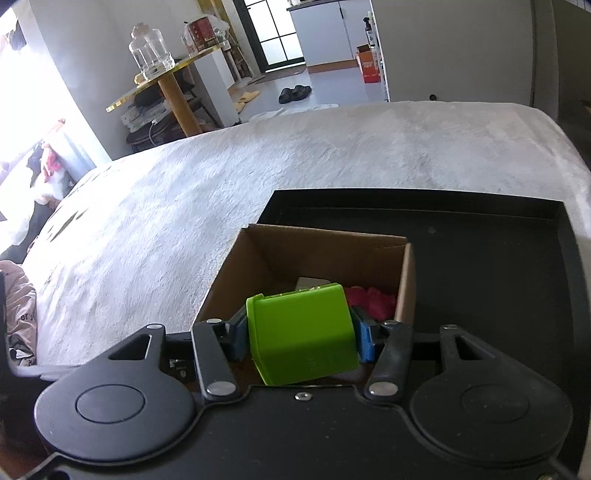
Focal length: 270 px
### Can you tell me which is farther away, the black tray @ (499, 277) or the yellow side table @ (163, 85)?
That would be the yellow side table.

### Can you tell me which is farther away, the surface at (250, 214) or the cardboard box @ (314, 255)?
That would be the surface at (250, 214).

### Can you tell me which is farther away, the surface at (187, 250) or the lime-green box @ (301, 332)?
That would be the surface at (187, 250).

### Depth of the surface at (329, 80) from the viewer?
About 203.4 cm from the camera.

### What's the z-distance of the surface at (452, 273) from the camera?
The camera is 25.8 cm from the surface at (452, 273).

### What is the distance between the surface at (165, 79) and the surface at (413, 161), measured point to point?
Approximately 95.2 cm.

